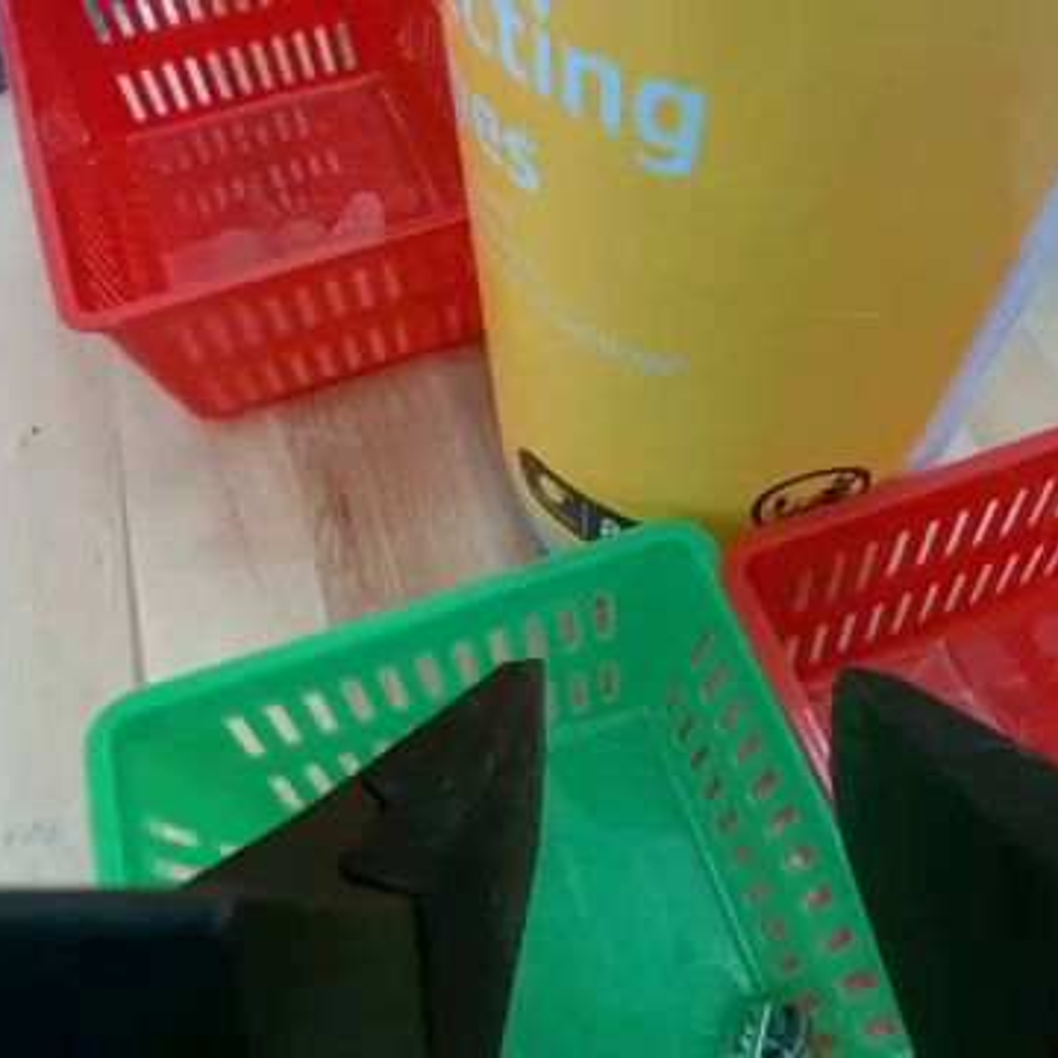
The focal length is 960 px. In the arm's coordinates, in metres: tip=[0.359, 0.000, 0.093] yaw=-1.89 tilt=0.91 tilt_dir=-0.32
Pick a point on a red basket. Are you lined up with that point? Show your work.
Red basket: at (239, 148)
Where the gripper would land if lowered straight down: (650, 882)
Error right in the picture ≈ -0.128 m
Error up in the picture ≈ 0.226 m
Picture right, in the arm's axes = (cos(yaw), sin(yaw)) = (cos(-1.89), sin(-1.89)) = (-0.314, -0.949)
Picture up, in the arm's axes = (-sin(yaw), cos(yaw)) = (0.949, -0.314)
Move = error right × picture right + error up × picture up = -0.128 × (-0.314, -0.949) + 0.226 × (0.949, -0.314) = (0.255, 0.051) m
New position = tip + move = (0.359, 0.000) + (0.255, 0.051) = (0.614, 0.051) m
Distance to move = √(0.255² + 0.051²) = 0.260 m
Lined up (within 0.02 m)? 0.260 ≥ 0.02, so no
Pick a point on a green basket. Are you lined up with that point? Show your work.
Green basket: at (697, 915)
Where the gripper would land if lowered straight down: (650, 882)
Error right in the picture ≈ 0.009 m
Error up in the picture ≈ -0.006 m
Picture right, in the arm's axes = (cos(yaw), sin(yaw)) = (cos(-1.89), sin(-1.89)) = (-0.314, -0.949)
Picture up, in the arm's axes = (-sin(yaw), cos(yaw)) = (0.949, -0.314)
Move = error right × picture right + error up × picture up = 0.009 × (-0.314, -0.949) + (-0.006) × (0.949, -0.314) = (-0.009, -0.007) m
New position = tip + move = (0.359, 0.000) + (-0.009, -0.007) = (0.350, -0.007) m
Distance to move = √((-0.009)² + (-0.007)²) = 0.011 m
Lined up (within 0.02 m)? 0.011 < 0.02, so yes
